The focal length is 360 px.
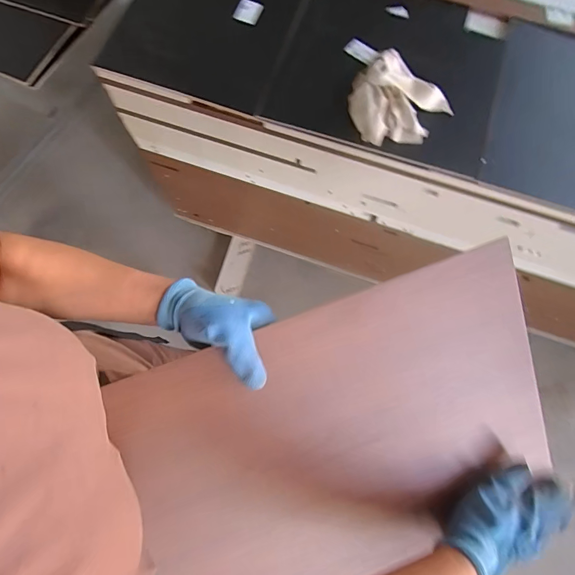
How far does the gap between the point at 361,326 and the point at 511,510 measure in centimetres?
26.6

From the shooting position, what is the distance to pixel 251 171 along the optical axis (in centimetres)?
95.9

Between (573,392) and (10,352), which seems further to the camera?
(573,392)

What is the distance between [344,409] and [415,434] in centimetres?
8.8

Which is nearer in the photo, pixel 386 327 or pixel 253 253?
pixel 386 327

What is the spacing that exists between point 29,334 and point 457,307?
0.371 m

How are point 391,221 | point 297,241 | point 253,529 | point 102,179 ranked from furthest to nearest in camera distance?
point 102,179 → point 297,241 → point 391,221 → point 253,529

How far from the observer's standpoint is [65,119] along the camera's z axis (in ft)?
4.904

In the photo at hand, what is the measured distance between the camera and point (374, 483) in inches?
15.81

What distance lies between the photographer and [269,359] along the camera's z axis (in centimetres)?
35.3

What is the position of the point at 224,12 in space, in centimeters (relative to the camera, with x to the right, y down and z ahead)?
(-16.8, -73.2, 95.8)

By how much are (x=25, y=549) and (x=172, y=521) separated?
0.209 m

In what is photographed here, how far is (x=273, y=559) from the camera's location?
402 millimetres

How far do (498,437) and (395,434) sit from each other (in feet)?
0.411

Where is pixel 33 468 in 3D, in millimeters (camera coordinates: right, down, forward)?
(-151, 107, 213)

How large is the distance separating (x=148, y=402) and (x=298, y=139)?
62.8 centimetres

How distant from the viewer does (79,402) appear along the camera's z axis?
0.876 feet

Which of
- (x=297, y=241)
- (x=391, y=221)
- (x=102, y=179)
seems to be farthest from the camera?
(x=102, y=179)

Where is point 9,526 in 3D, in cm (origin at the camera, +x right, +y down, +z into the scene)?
(-14.4, 12.4, 18.7)

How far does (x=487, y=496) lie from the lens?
15.50 inches

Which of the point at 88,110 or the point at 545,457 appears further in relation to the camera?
the point at 88,110

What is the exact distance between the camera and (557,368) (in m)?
1.389

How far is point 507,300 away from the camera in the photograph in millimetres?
370
